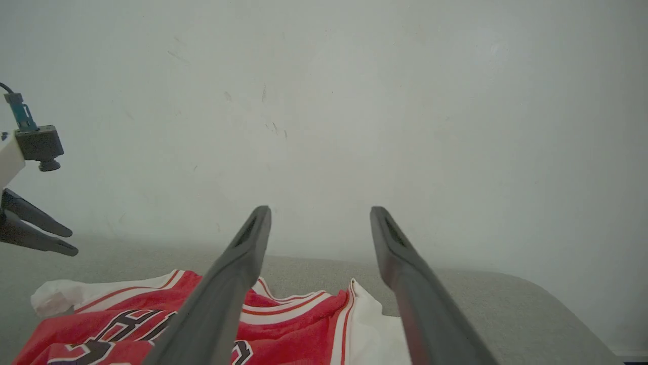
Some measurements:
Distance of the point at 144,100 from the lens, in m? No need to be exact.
0.44 metres

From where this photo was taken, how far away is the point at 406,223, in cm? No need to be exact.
48 centimetres

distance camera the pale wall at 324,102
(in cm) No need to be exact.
41 centimetres

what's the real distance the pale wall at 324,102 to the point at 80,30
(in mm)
435 millimetres

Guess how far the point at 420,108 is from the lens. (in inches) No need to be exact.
16 inches

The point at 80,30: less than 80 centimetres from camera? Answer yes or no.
Yes

